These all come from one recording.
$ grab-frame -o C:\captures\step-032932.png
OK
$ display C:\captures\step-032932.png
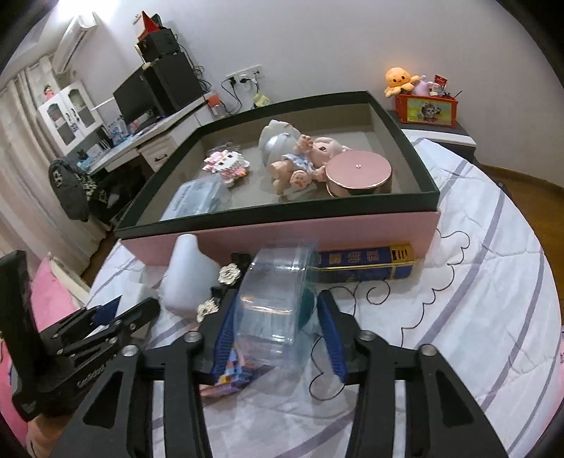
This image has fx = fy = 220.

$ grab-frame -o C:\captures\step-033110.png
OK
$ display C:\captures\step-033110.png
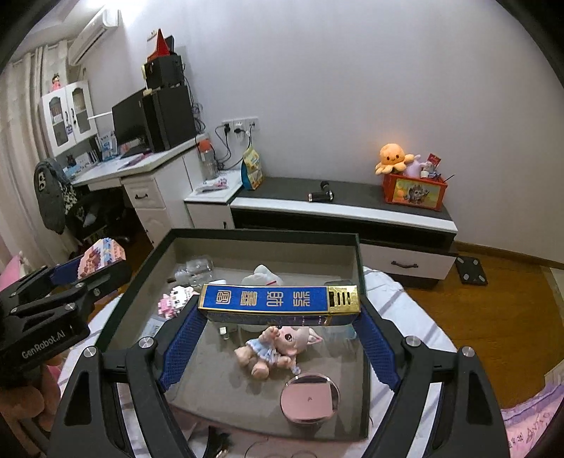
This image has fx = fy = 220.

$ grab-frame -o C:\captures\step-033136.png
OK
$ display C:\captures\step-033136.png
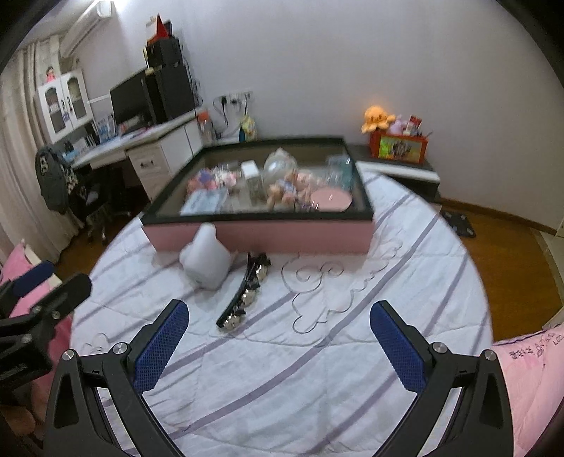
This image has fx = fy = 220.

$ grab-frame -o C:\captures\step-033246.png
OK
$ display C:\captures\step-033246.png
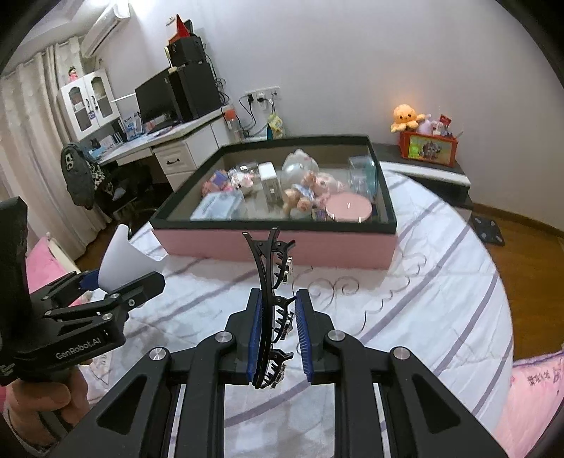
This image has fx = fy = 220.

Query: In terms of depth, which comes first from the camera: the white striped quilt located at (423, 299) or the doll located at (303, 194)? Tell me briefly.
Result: Closer: the white striped quilt
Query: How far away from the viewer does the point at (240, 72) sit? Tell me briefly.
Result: Close to 1.106 meters.
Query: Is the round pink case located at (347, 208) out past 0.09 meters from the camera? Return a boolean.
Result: true
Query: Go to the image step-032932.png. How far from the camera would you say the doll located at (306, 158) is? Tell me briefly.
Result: Somewhere near 0.185 meters.
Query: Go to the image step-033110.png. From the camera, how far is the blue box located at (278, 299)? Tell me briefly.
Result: 0.094 meters, roughly.
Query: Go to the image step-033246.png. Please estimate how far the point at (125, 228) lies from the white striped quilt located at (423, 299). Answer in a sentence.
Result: The distance is about 0.264 meters.
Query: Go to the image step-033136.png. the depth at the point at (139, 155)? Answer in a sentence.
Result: I'd say 1.015 meters.
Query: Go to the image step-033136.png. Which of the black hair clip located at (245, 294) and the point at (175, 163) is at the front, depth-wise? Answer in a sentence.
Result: The black hair clip located at (245, 294) is in front.
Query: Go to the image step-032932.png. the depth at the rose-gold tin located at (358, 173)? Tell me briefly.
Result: 0.124 meters from the camera.
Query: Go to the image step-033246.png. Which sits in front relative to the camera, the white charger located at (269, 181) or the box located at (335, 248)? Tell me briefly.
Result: Looks like the box.
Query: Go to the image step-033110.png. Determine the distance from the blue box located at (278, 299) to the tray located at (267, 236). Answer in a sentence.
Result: That's roughly 0.204 meters.
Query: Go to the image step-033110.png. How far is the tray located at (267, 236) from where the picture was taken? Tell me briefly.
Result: Maybe 0.295 meters.
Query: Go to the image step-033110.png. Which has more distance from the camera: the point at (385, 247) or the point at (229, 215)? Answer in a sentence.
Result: The point at (229, 215) is further.
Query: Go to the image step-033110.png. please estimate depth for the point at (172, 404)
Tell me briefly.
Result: 0.162 meters, roughly.
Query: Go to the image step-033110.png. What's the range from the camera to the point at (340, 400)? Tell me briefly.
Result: Approximately 0.162 meters.
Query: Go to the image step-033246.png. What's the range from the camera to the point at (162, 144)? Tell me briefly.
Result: Somewhere near 1.069 meters.
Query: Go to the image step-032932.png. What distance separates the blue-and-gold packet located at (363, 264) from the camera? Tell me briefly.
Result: Depth: 0.129 meters.
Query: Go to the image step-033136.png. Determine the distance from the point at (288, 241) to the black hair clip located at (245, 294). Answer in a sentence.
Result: The distance is about 0.072 meters.
